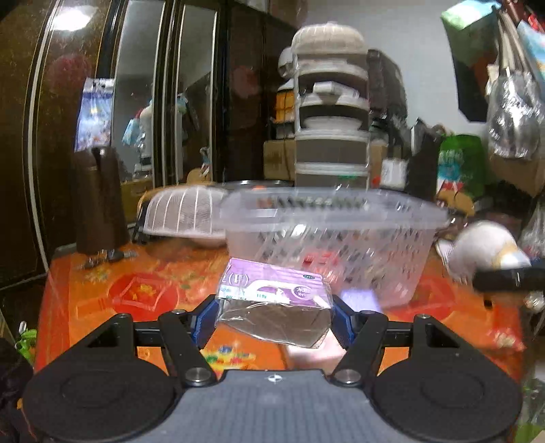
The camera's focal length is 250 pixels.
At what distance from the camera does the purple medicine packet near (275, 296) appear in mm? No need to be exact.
about 130mm

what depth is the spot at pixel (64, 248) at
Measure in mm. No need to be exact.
about 535mm

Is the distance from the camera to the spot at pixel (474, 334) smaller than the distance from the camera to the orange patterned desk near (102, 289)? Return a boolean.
true

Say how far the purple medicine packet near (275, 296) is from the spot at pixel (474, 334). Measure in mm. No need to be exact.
about 280mm

